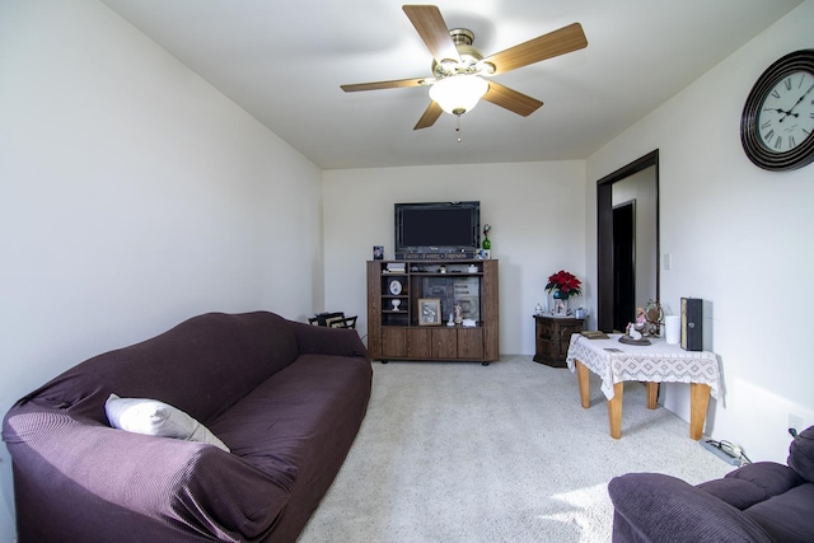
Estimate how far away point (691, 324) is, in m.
2.35
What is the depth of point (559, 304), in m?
4.22
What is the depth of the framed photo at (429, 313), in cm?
439.5
